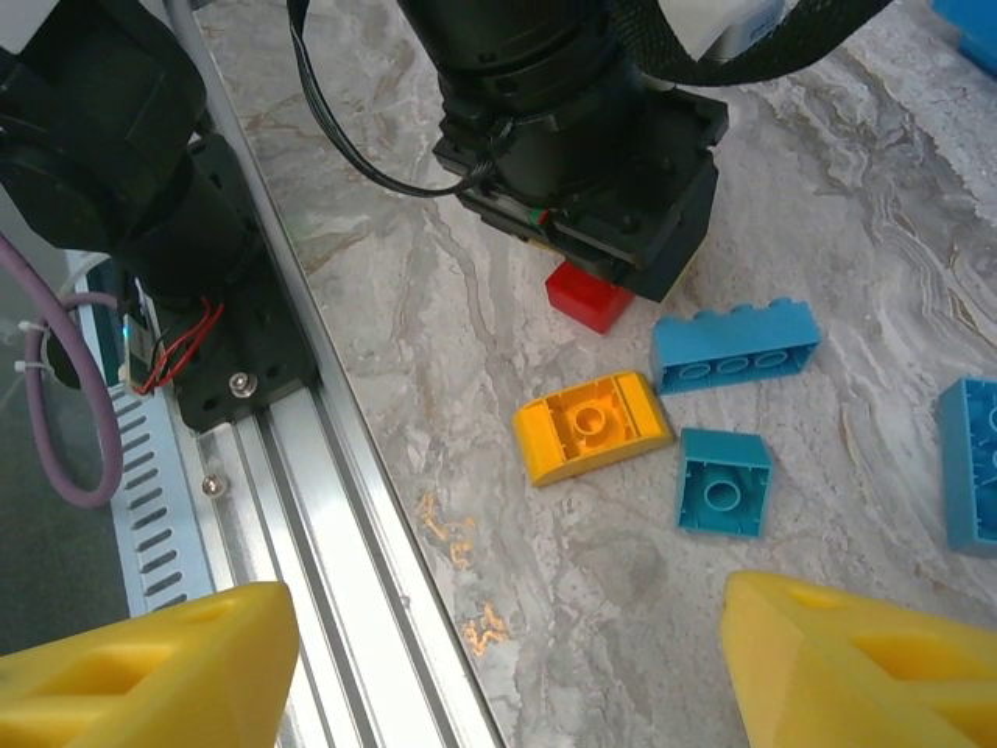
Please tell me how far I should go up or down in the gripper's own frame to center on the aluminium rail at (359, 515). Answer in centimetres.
down 10.2
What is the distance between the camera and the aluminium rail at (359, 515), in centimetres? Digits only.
27.4
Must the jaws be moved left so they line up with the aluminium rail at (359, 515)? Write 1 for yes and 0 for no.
1
